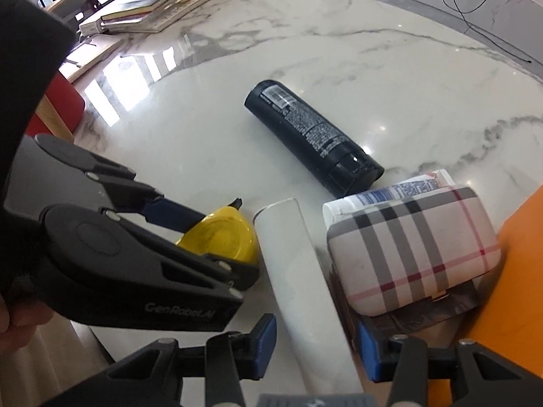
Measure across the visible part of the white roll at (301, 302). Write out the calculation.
True size ≈ 2.3 cm
Endpoints: (280, 310), (329, 293)
Apparent size = √((329 − 280)² + (310 − 293)²) = 52 px
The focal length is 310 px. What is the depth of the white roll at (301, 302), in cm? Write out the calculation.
Distance = focal length × true size / apparent size = 310 × 2.3 / 52 = 13.7 cm
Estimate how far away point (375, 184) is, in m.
0.23
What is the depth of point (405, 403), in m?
0.06
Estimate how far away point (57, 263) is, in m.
0.06
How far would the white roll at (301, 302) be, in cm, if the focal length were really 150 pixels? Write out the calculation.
Distance = focal length × true size / apparent size = 150 × 2.3 / 52 = 6.6 cm
